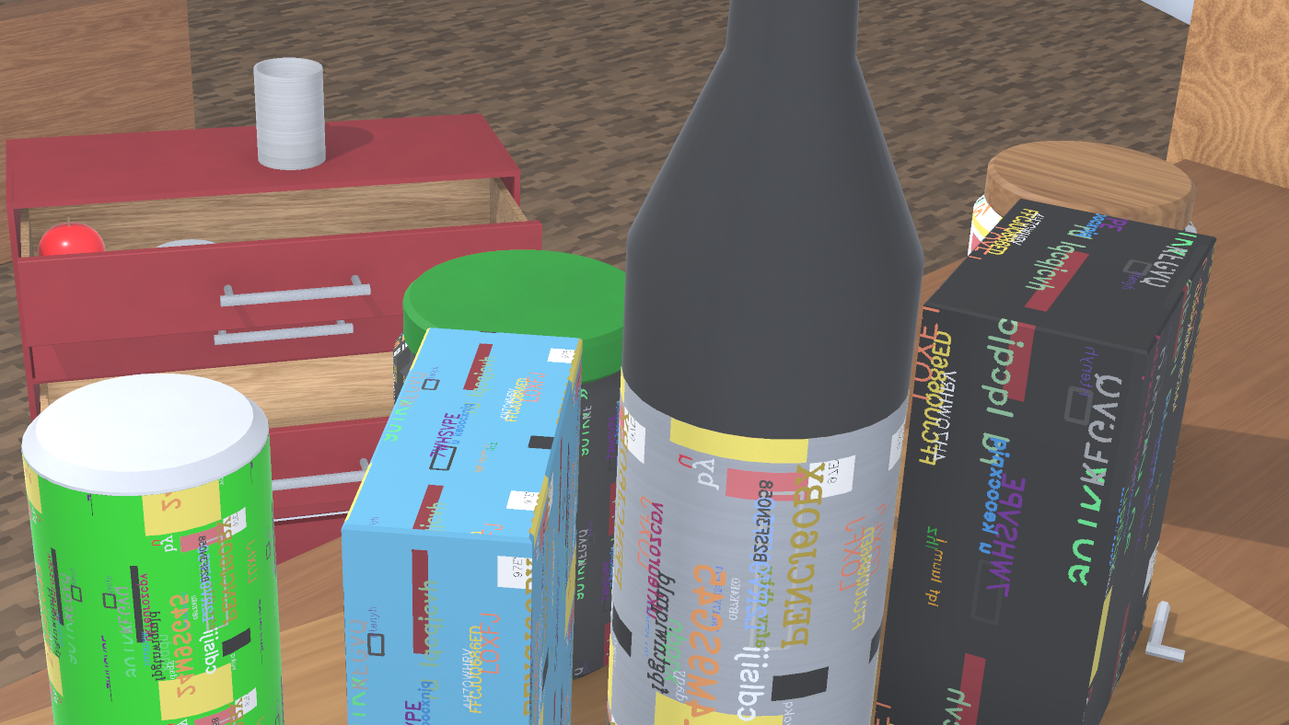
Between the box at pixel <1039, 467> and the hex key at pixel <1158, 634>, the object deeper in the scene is the hex key.
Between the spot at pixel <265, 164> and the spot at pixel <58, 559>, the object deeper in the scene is the spot at pixel <265, 164>.
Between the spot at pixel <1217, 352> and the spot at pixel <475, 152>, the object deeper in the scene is the spot at pixel <475, 152>.
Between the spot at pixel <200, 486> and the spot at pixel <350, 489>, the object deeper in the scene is the spot at pixel <350, 489>.
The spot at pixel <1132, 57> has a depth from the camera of 439.7cm.
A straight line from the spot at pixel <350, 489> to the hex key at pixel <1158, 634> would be 141.7cm long.
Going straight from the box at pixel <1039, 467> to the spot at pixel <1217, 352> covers 37.1cm.
